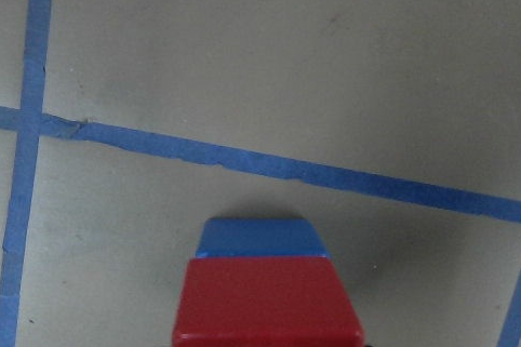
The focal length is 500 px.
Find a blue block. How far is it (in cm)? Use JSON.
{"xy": [228, 237], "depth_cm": 20.2}
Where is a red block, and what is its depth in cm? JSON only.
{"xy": [269, 342], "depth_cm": 13.3}
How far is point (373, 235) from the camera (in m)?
0.229
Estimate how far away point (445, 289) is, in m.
0.233
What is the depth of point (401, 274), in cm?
23.3
